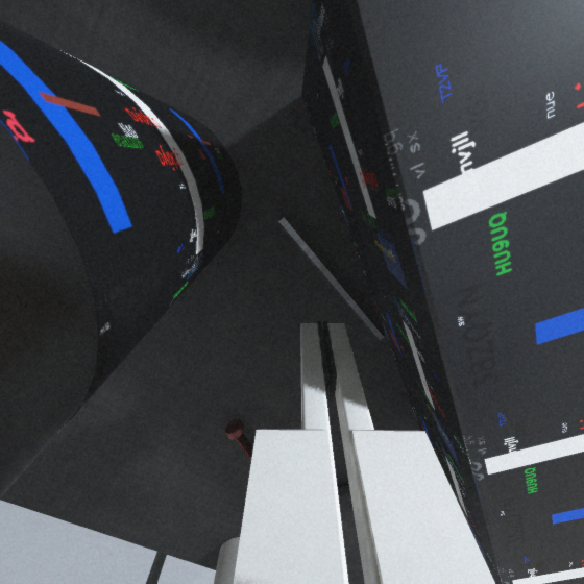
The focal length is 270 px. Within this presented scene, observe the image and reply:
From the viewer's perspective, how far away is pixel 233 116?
0.355ft

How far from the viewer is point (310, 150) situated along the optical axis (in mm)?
113

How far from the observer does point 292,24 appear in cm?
9.7

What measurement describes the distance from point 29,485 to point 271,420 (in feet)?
0.645

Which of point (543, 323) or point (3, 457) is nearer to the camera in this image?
point (3, 457)

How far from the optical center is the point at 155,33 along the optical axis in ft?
0.322

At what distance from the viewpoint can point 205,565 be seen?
25.5 cm

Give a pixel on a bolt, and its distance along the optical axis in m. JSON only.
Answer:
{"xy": [237, 433], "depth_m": 0.167}

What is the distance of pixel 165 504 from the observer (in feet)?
0.707

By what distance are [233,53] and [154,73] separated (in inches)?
1.20

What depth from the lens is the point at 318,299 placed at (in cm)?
14.1

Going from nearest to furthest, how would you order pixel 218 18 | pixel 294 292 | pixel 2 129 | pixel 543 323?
1. pixel 2 129
2. pixel 543 323
3. pixel 218 18
4. pixel 294 292

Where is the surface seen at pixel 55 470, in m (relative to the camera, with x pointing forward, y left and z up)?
(0.199, 0.171, -0.130)

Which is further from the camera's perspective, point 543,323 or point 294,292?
point 294,292

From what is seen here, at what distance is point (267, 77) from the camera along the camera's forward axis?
0.103m

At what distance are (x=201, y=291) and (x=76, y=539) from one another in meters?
2.810

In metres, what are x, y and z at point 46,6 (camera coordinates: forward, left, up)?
(0.095, 0.085, 0.099)
